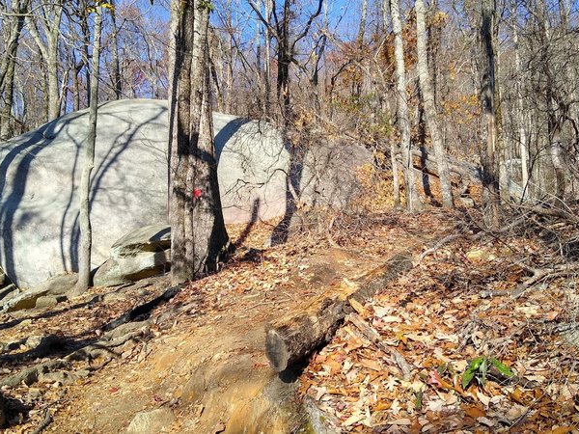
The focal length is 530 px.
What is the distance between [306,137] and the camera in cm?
1354

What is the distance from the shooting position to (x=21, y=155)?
46.2 ft

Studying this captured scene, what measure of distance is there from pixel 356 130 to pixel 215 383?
1040 cm

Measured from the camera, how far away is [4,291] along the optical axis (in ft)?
43.7

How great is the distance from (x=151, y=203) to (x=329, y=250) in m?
5.94

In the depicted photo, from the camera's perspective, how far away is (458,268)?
6583mm

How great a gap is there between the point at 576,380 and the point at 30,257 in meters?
11.9

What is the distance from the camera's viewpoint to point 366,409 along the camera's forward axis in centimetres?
439

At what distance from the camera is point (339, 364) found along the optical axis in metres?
5.09

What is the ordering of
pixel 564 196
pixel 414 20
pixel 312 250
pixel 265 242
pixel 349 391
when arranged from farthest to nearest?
pixel 414 20, pixel 265 242, pixel 312 250, pixel 564 196, pixel 349 391

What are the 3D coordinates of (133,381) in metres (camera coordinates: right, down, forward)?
(-1.97, 2.08, 6.74)

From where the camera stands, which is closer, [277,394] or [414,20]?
[277,394]

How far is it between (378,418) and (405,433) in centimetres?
31

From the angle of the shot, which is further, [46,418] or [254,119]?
[254,119]

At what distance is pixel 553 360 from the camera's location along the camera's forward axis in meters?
4.37

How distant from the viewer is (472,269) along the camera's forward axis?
21.0 ft

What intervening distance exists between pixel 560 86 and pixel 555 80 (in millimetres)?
165

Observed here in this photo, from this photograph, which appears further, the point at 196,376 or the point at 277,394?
the point at 196,376

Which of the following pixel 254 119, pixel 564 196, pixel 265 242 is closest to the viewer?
pixel 564 196

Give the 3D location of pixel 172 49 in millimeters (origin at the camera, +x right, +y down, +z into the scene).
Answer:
(-2494, -3564, 11359)

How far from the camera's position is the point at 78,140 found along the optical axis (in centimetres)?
1480

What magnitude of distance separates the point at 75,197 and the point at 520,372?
11.9m

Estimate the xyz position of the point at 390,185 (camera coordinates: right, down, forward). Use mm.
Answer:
(3006, -935, 15840)
